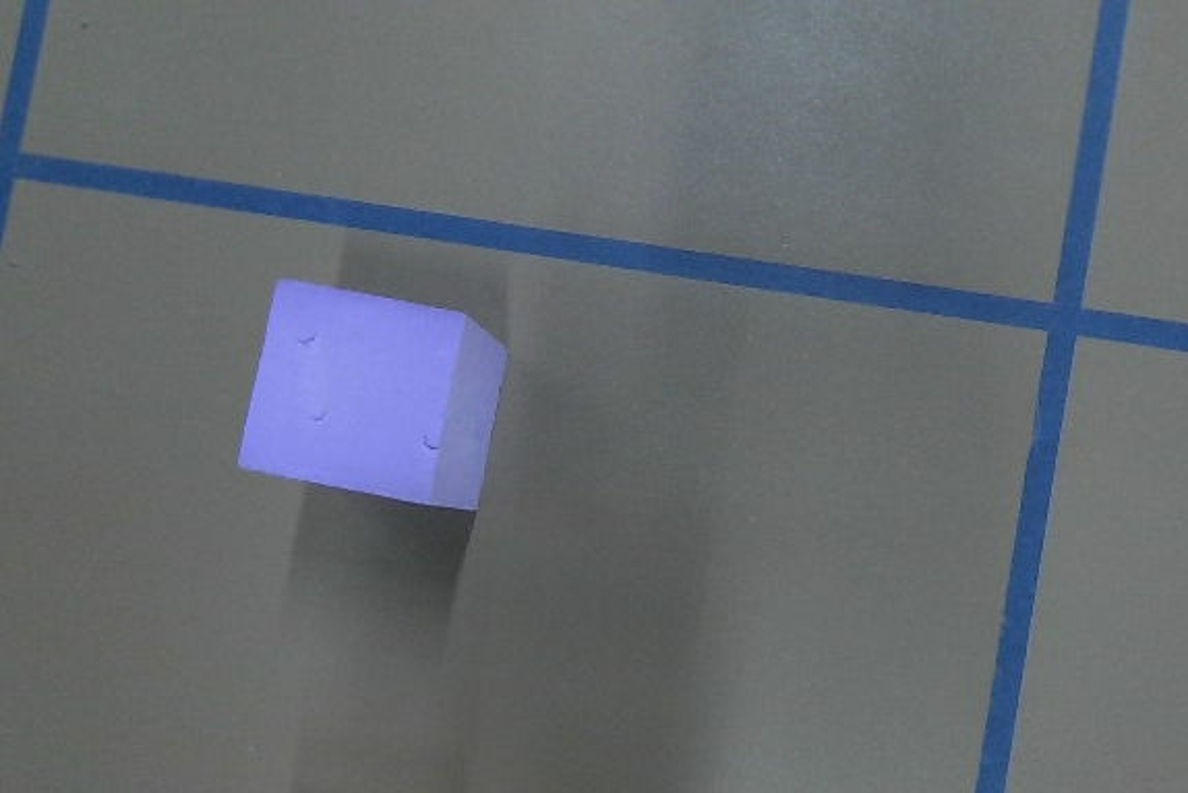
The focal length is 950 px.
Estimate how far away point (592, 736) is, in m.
0.343
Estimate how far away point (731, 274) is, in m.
0.347
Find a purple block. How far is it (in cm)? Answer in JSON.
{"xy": [375, 392], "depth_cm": 29.1}
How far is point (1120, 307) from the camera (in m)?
0.340
